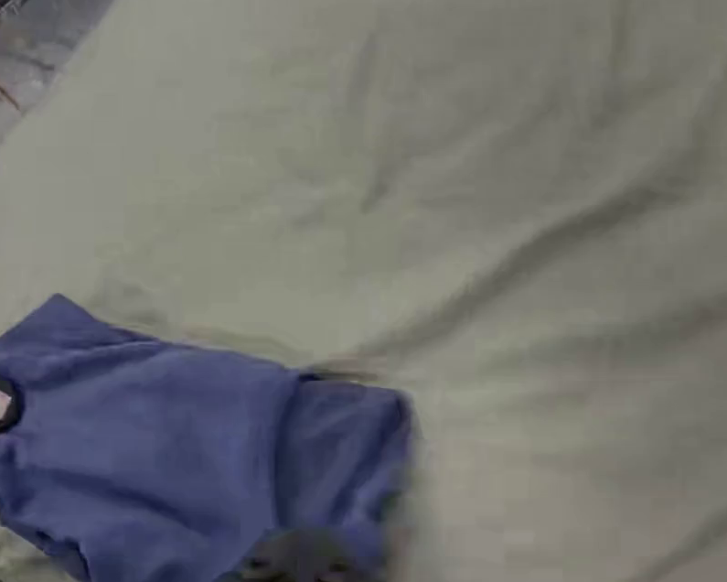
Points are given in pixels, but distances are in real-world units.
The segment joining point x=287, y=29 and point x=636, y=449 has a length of 540 millimeters.
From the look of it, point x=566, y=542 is 210 millimeters from the camera.
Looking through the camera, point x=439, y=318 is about 294 millimeters away.
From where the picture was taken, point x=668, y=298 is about 249 millimeters away.
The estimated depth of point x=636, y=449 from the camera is 219 millimeters.
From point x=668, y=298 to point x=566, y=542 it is 134 millimeters.
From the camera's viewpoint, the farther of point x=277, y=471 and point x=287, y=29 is point x=287, y=29.
